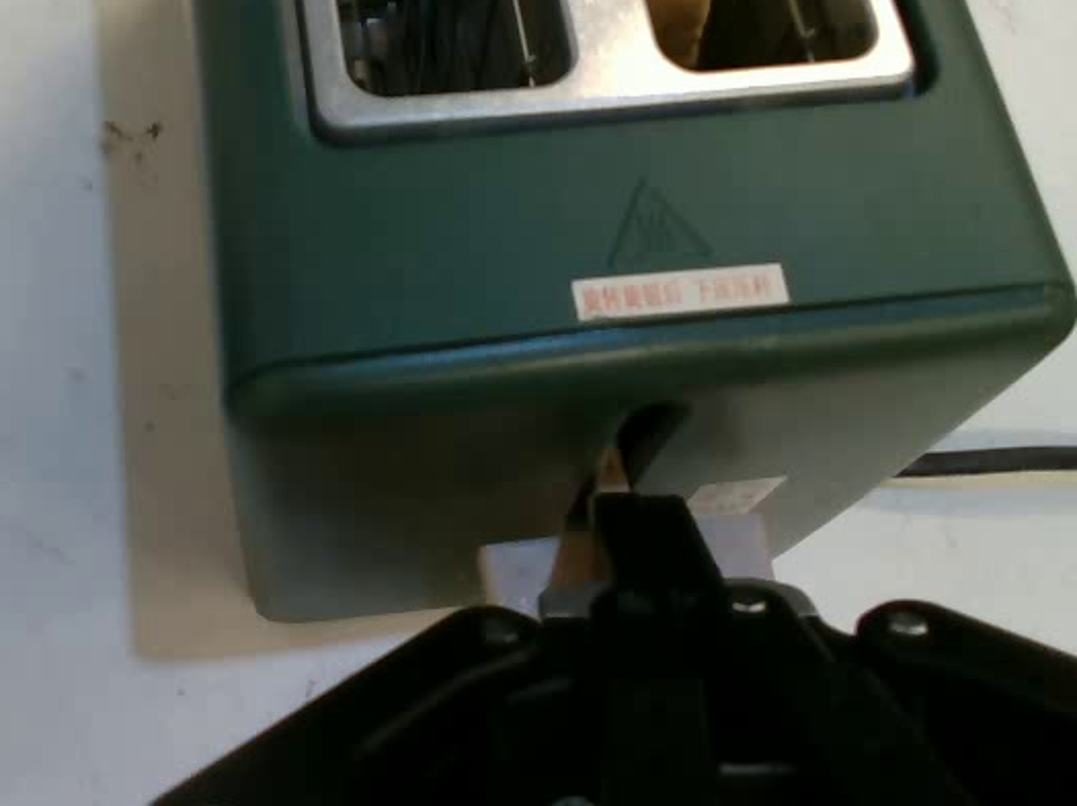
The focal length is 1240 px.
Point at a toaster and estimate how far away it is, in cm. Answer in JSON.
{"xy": [513, 236], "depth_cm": 18.0}
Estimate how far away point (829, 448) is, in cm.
21.9
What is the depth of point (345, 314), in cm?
17.5
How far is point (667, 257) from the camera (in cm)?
18.0
